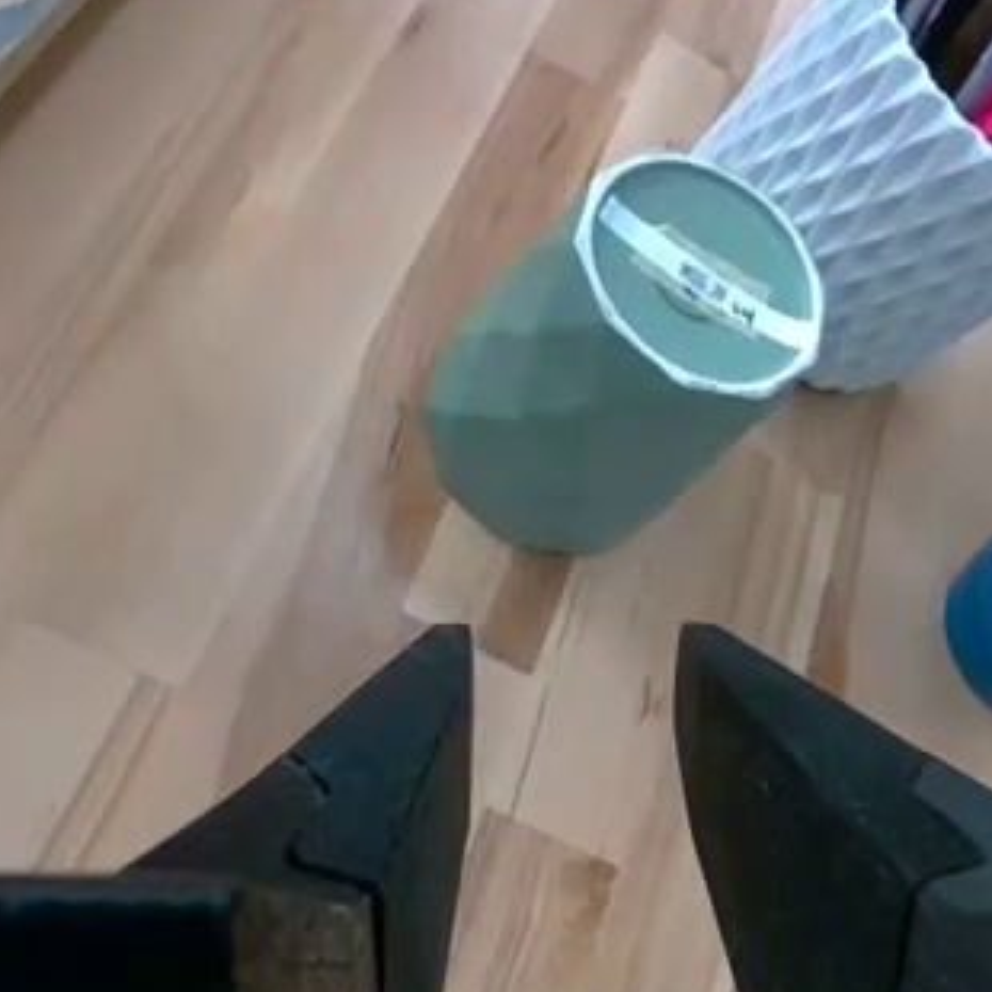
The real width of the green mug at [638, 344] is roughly 70 millimetres.
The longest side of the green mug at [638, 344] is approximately 121 millimetres.
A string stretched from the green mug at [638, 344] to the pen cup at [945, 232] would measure 122 millimetres.
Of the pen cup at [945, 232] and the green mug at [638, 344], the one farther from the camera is the pen cup.
